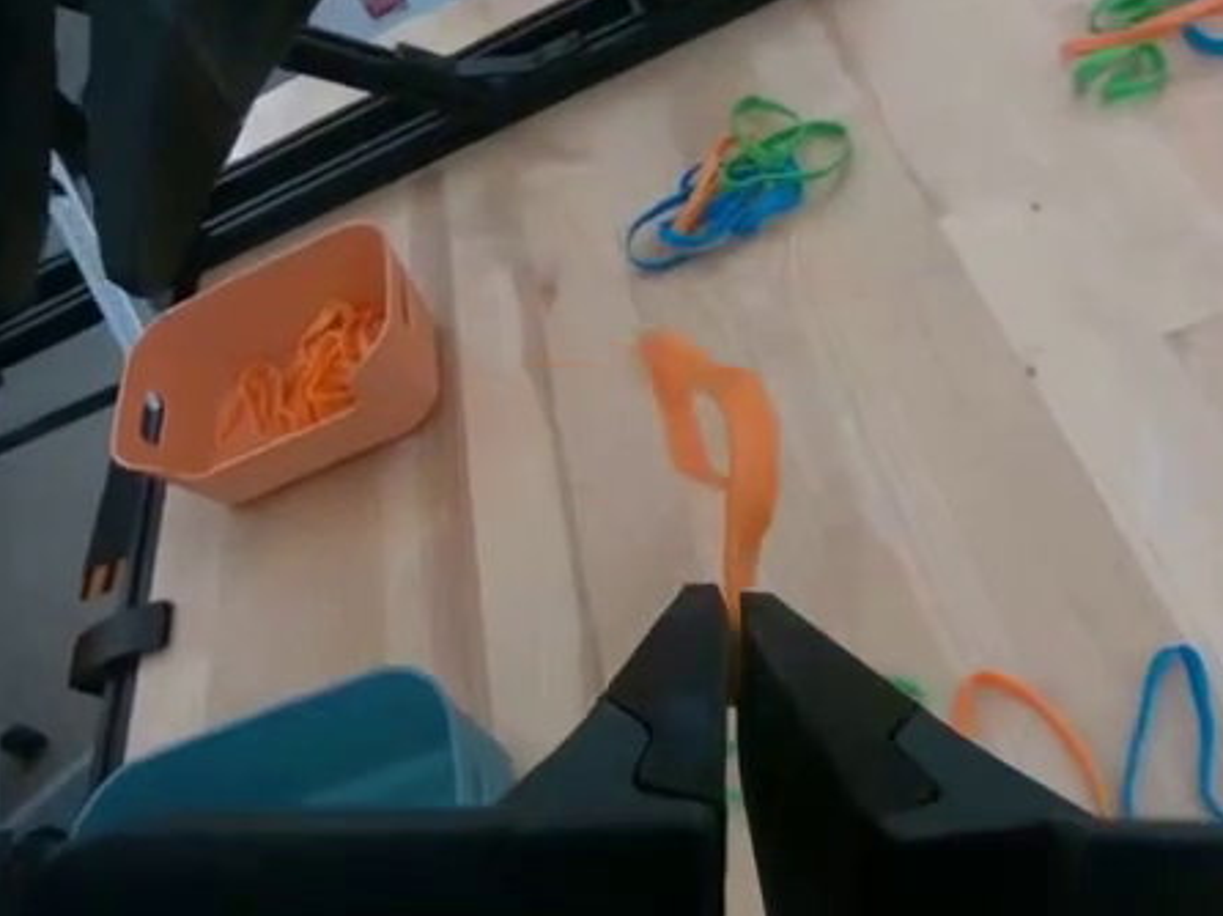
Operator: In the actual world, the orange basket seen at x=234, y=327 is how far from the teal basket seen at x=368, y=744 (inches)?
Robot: 10.1 in.
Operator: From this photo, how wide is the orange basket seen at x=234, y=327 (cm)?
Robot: 16.2 cm.
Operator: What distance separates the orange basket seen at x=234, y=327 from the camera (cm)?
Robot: 46.9 cm.
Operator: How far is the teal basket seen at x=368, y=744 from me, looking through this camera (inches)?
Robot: 12.8 in.
